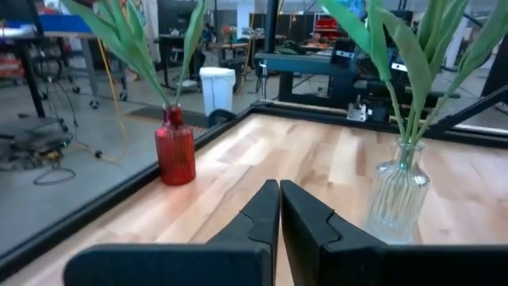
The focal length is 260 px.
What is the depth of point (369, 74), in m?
0.508
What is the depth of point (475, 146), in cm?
61.6
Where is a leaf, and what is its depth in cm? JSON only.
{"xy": [352, 24], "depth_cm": 26.6}
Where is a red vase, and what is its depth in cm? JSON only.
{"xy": [173, 134], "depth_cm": 39.4}
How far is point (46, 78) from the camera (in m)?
3.330
